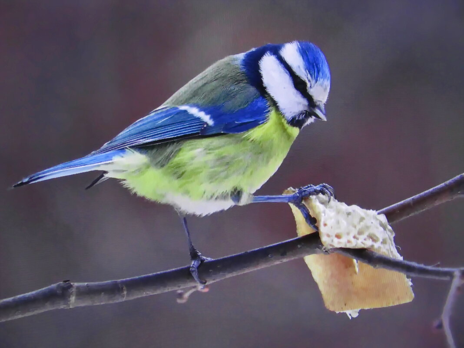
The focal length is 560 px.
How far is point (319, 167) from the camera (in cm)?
20.6
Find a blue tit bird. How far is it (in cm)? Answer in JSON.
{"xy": [217, 134], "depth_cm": 19.1}
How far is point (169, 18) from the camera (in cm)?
20.0
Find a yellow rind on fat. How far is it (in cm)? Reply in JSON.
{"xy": [342, 268], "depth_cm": 18.8}
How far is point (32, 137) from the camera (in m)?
0.192
